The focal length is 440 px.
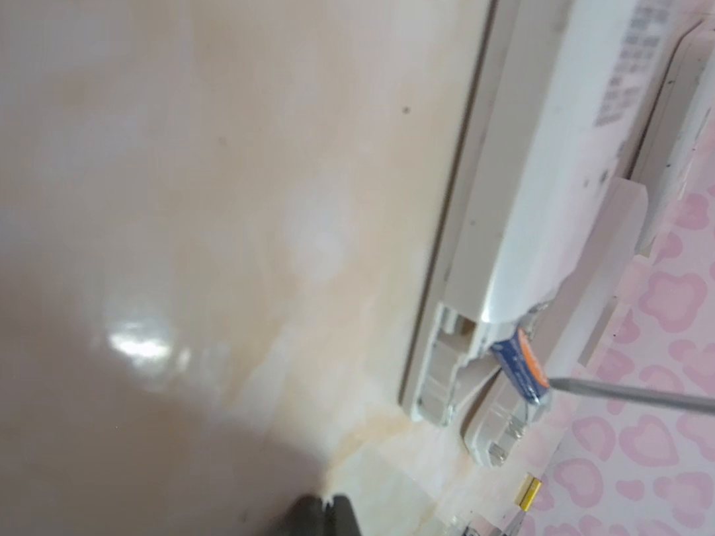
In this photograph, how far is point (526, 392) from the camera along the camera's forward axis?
0.14m

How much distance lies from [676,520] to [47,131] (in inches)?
35.87

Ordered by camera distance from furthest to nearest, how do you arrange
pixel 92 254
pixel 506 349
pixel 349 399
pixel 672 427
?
pixel 672 427, pixel 506 349, pixel 349 399, pixel 92 254

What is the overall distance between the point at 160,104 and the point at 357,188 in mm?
33

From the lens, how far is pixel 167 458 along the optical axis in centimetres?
5.6

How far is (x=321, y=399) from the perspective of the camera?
0.268ft

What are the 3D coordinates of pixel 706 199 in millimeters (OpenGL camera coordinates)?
(533, 98, -734)

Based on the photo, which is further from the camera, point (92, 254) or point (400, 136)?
point (400, 136)

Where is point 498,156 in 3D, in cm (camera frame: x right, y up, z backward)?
(2.4, 1.8, -8.1)

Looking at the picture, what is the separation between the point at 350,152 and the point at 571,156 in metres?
0.04

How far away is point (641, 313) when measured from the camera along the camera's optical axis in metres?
0.76

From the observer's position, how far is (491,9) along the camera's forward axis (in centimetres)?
7.7

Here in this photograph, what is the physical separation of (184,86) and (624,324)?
0.86 meters

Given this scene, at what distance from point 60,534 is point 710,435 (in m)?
0.88

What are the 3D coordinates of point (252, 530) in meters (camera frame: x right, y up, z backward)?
(-0.020, -0.046, -0.081)

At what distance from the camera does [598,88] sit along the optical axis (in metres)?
0.08

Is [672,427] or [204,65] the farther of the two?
[672,427]

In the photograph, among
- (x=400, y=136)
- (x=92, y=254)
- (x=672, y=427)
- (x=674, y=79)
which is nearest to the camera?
(x=92, y=254)

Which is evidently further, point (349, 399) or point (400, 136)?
point (349, 399)

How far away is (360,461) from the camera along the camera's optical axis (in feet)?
0.36

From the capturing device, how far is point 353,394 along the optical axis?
0.303ft

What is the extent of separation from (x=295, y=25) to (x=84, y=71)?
2.2 centimetres

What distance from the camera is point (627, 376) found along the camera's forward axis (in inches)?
29.74
